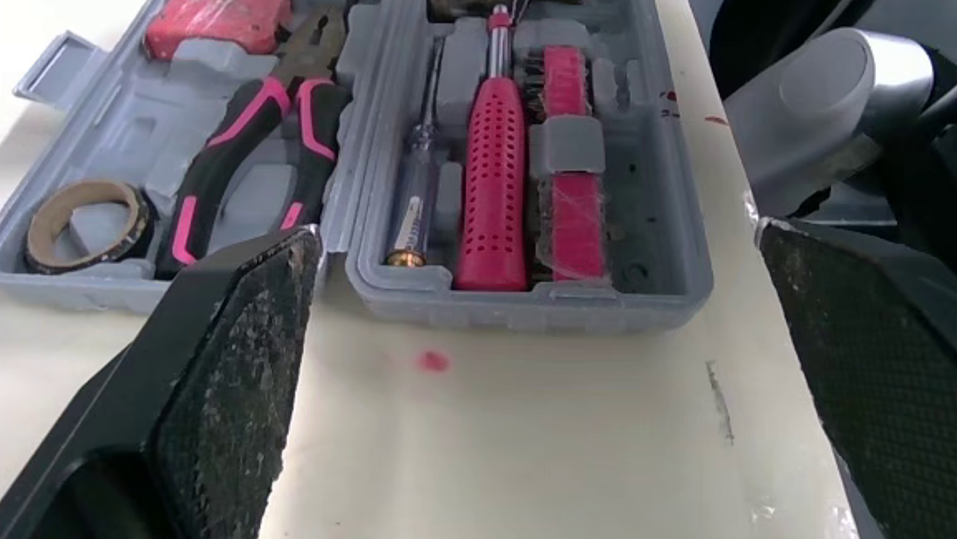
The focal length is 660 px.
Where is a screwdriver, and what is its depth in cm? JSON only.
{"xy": [491, 251], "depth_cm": 21.6}
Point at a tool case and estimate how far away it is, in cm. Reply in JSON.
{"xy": [141, 115], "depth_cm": 28.1}
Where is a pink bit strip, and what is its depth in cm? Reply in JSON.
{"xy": [274, 90], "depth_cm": 26.2}
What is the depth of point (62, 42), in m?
0.263
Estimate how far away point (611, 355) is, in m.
0.211
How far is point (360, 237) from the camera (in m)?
0.217
